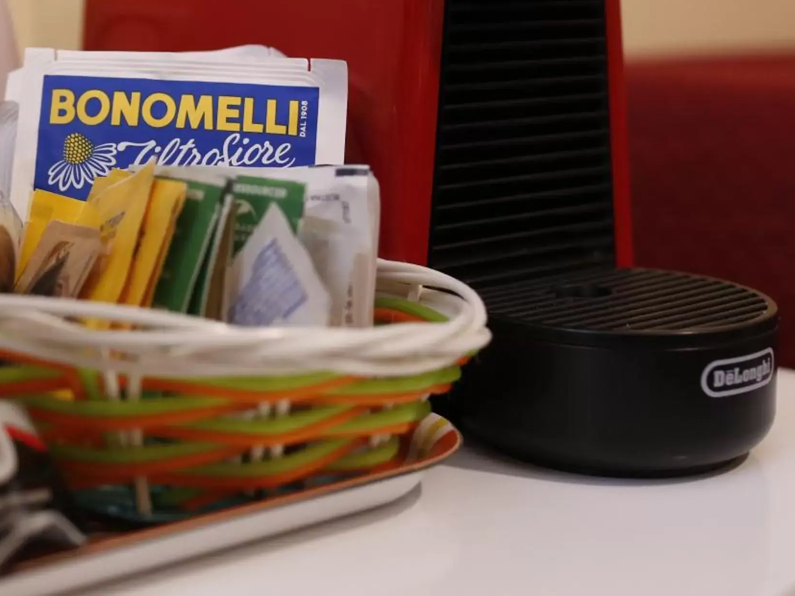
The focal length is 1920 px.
Could you estimate how far the yellow sugar packet at (115, 230) is from the camera, in centimetres? Leave out the unit.

46.3

Work out how far the black drip tray at (623, 371) is from the camera's viewpoint. [centimetres] Leave out the unit.

47.9

Tell me the distance between the camera and the woven basket at (163, 383). [centimetres] Leave out the unit.

42.2

Roughly how far is the woven basket at (163, 383) from the spot at (567, 382) in the actual scene, in centimetres? Leave out the unit.

12.2

Which one is closer up, the spot at (522, 407) or the spot at (256, 350)?

spot at (256, 350)

